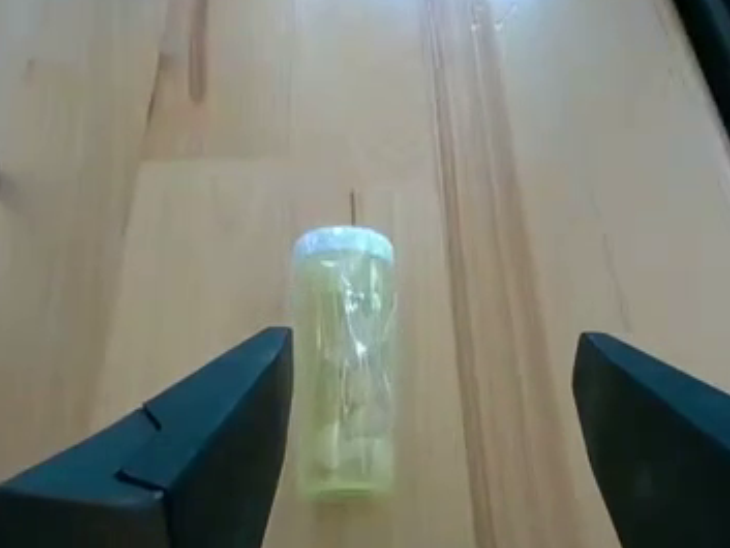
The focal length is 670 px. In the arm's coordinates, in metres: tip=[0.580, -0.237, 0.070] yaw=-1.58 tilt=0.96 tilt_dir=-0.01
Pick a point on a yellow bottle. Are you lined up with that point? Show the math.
Yellow bottle: at (344, 294)
Going straight down, the gripper lands at: (420, 477)
Offset right in the image ≈ -0.019 m
Offset up in the image ≈ 0.045 m
Image right, in the arm's axes = (cos(yaw), sin(yaw)) = (cos(-1.58), sin(-1.58)) = (-0.009, -1.000)
Image up, in the arm's axes = (-sin(yaw), cos(yaw)) = (1.000, -0.009)
Move = offset right × image right + offset up × image up = -0.019 × (-0.009, -1.000) + 0.045 × (1.000, -0.009) = (0.045, 0.019) m
New position = tip + move = (0.580, -0.237) + (0.045, 0.019) = (0.625, -0.218) m
Distance to move = √(0.045² + 0.019²) = 0.049 m
Lined up (within 0.02 m)? 0.049 ≥ 0.02, so no
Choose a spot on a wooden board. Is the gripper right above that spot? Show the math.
Wooden board: at (253, 56)
Going straight down, the gripper lands at: (420, 477)
Offset right in the image ≈ -0.054 m
Offset up in the image ≈ 0.145 m
Image right, in the arm's axes = (cos(yaw), sin(yaw)) = (cos(-1.58), sin(-1.58)) = (-0.009, -1.000)
Image up, in the arm's axes = (-sin(yaw), cos(yaw)) = (1.000, -0.009)
Move = offset right × image right + offset up × image up = -0.054 × (-0.009, -1.000) + 0.145 × (1.000, -0.009) = (0.145, 0.053) m
New position = tip + move = (0.580, -0.237) + (0.145, 0.053) = (0.725, -0.184) m
Distance to move = √(0.145² + 0.053²) = 0.154 m
Lined up (within 0.02 m)? 0.154 ≥ 0.02, so no
